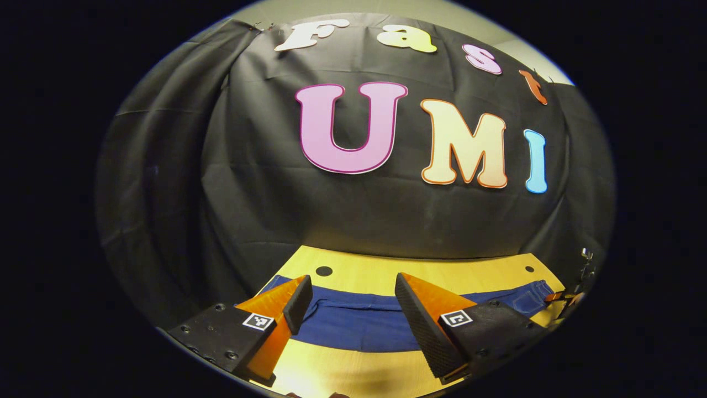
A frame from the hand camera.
### As seen in the photo, which lies farther from the camera: the point at (365, 119) or the black cloth wall at pixel (359, 215)?
The black cloth wall at pixel (359, 215) lies farther out.

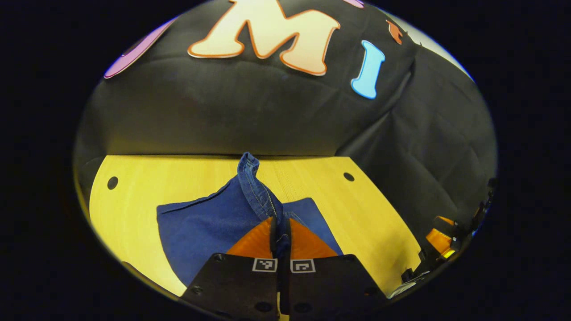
### As seen in the photo, which lies farther from the camera: the point at (357, 79) or the point at (206, 103)?
The point at (357, 79) lies farther out.

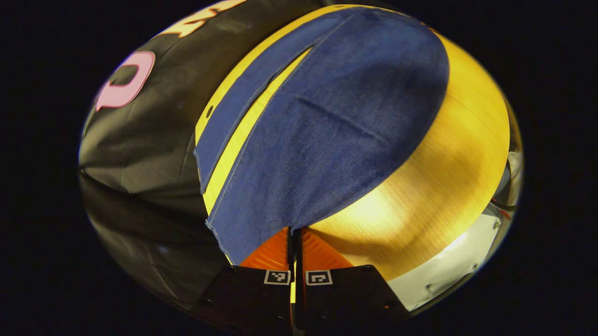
### As seen in the photo, which lies farther from the camera: the point at (416, 157) or the point at (222, 191)?
The point at (222, 191) lies farther out.

